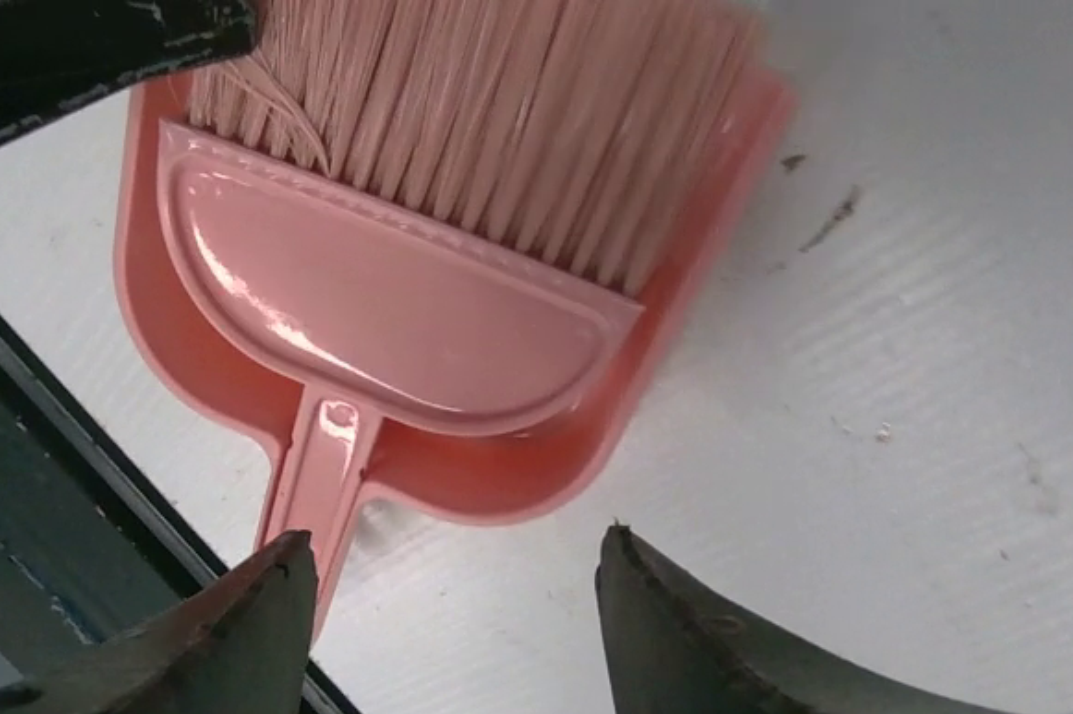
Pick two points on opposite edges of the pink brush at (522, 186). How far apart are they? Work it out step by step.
True size ≈ 15.4 cm
Edge pixels: (184, 392), (749, 48)
Apparent size = √((749 - 184)² + (392 - 48)²) = 661 px
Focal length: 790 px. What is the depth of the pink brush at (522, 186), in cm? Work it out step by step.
Distance from the camera = focal length · true size / apparent size = 790 · 15.4 / 661 = 18.4 cm
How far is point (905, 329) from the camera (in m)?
0.184
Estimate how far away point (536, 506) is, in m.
0.201
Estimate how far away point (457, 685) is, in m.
0.287
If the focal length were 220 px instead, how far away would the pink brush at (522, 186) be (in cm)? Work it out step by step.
Distance from the camera = focal length · true size / apparent size = 220 · 15.4 / 661 = 5.1 cm
